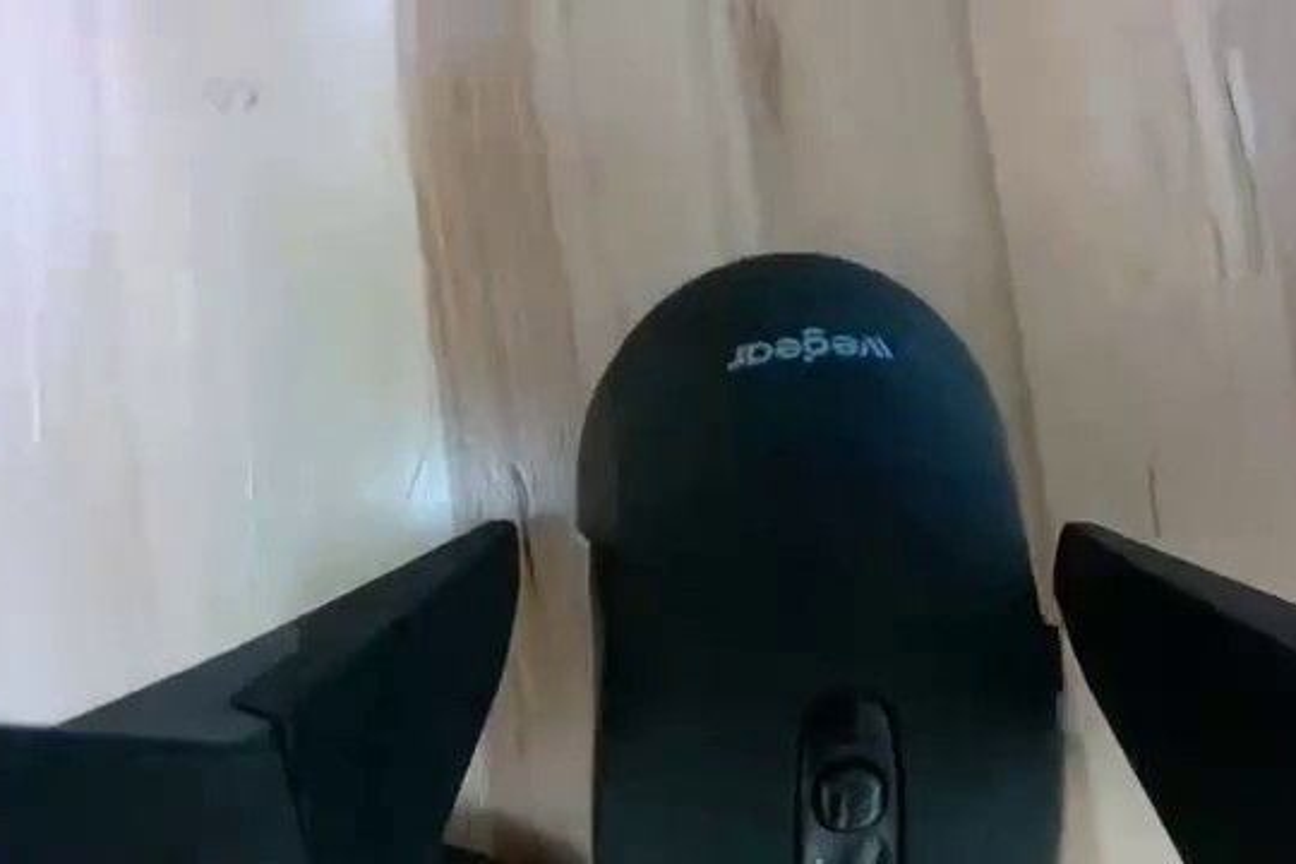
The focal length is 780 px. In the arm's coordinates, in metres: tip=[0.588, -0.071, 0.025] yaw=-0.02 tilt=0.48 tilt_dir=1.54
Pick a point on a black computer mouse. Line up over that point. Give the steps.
Black computer mouse: pixel (807, 502)
Spot straight below the gripper: (812, 563)
Error right in the image ≈ -0.002 m
Error up in the image ≈ 0.008 m
Image right, in the arm's axes = (cos(yaw), sin(yaw)) = (cos(-0.02), sin(-0.02)) = (1.000, -0.020)
Image up, in the arm's axes = (-sin(yaw), cos(yaw)) = (0.020, 1.000)
Move = error right × image right + error up × image up = -0.002 × (1.000, -0.020) + 0.008 × (0.020, 1.000) = (-0.002, 0.008) m
New position = tip + move = (0.588, -0.071) + (-0.002, 0.008) = (0.586, -0.063) m
Length of the move = √((-0.002)² + 0.008²) = 0.008 m
Lined up to begin with (within 0.02 m)? 0.008 < 0.02, so yes
